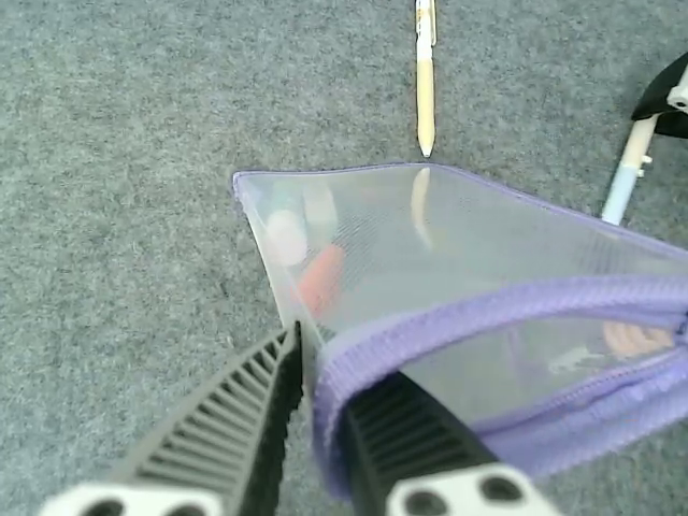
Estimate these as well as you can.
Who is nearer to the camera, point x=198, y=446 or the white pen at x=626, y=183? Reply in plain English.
For point x=198, y=446 versus the white pen at x=626, y=183, closer to the camera is point x=198, y=446.
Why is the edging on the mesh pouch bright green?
It isn't green; the edging is purple.
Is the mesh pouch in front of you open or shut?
The mesh pouch is open, with its mouth held apart.
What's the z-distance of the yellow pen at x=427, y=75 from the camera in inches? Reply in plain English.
Relative to the camera, the yellow pen at x=427, y=75 sits at a depth of 13 inches.
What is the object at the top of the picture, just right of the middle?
It is a pale yellow and white pen.
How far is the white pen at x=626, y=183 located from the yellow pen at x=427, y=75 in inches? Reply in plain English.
The yellow pen at x=427, y=75 lies at a distance from the white pen at x=626, y=183 of about 6 inches.
